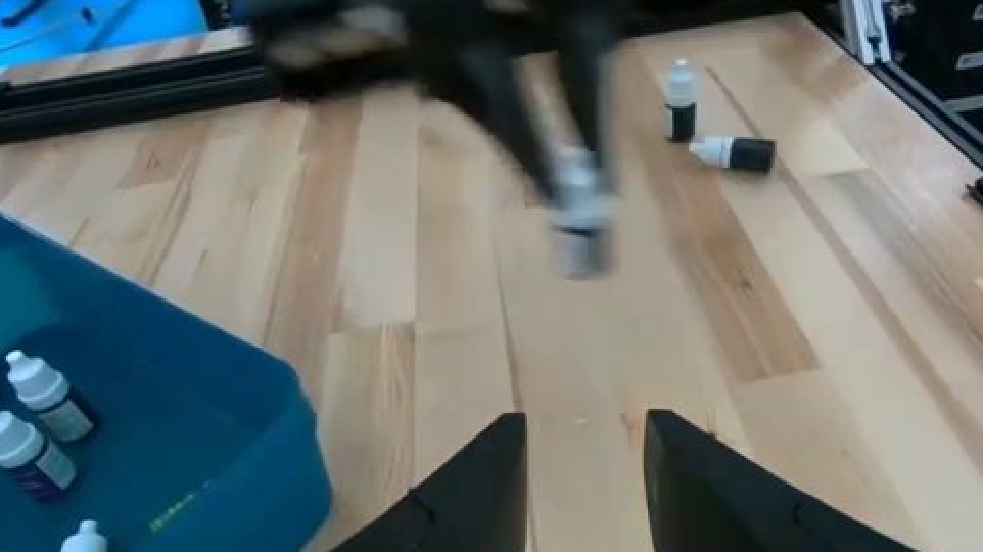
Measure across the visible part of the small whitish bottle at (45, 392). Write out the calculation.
Physical span ≈ 4.7 cm
Edges: (10, 354), (85, 435)
Span in the image = √((85 − 10)² + (435 − 354)²) = 110 px
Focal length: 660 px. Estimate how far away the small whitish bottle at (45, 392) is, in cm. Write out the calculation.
Depth = focal length × physical span ÷ span in the image = 660 × 4.7 ÷ 110 = 28.2 cm
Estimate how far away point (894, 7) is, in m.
0.55
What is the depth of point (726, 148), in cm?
38.7
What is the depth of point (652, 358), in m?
0.30
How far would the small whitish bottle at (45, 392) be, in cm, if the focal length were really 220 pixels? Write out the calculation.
Depth = focal length × physical span ÷ span in the image = 220 × 4.7 ÷ 110 = 9.4 cm
